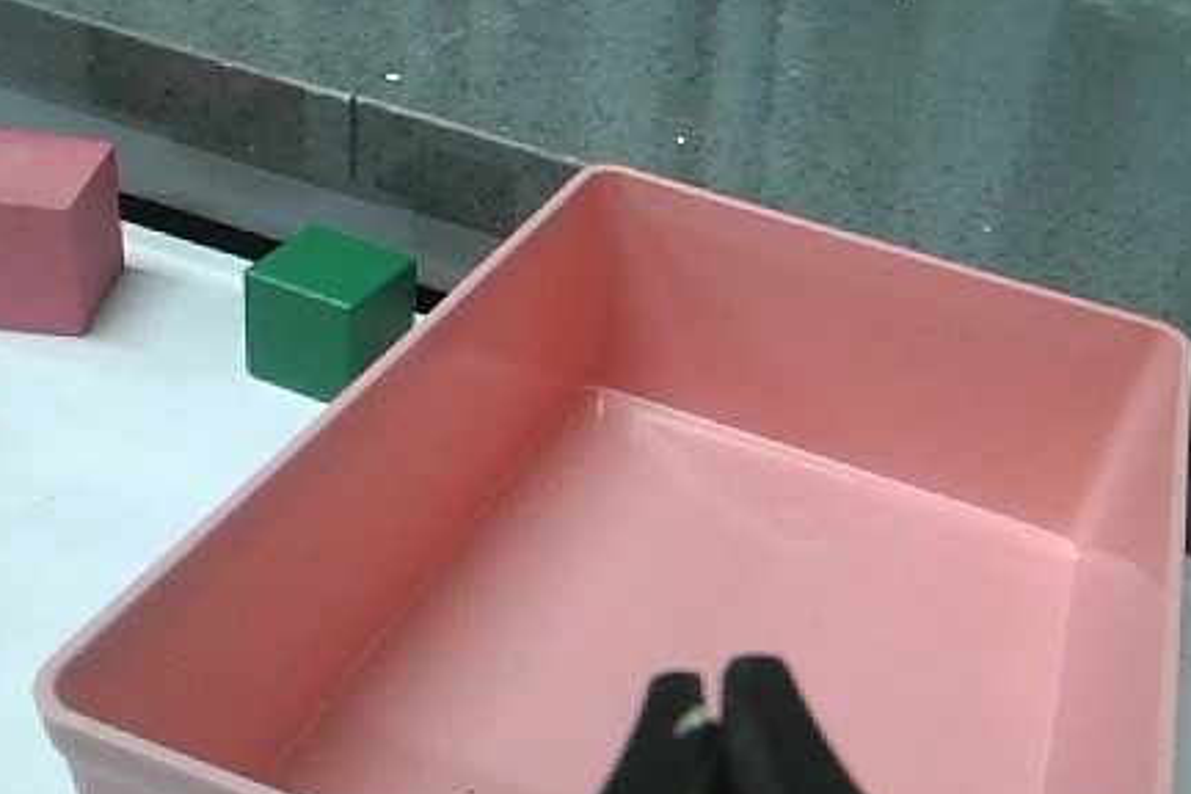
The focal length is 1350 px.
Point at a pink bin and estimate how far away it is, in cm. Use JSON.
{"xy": [707, 428], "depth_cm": 56.7}
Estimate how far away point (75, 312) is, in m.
0.553
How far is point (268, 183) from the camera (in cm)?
60.1
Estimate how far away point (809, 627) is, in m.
0.479
